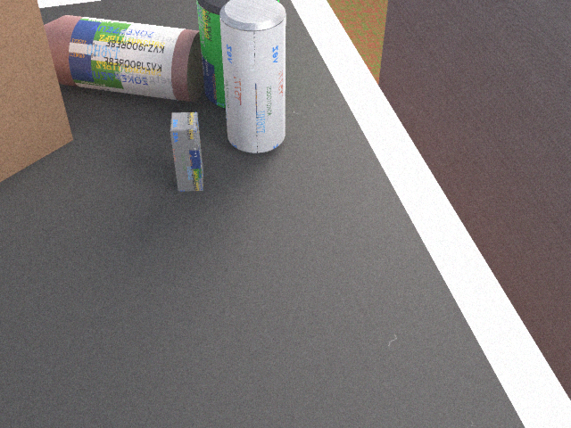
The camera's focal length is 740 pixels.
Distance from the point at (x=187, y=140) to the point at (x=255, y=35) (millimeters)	99
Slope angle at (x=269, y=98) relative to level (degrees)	90
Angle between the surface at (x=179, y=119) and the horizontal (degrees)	0
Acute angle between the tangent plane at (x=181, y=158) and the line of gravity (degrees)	0
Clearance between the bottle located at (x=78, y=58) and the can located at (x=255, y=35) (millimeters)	46
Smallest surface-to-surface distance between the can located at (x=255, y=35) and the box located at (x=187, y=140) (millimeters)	40
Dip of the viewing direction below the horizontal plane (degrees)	45
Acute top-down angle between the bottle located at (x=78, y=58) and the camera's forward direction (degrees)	78
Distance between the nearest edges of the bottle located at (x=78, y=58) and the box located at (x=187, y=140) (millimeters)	82
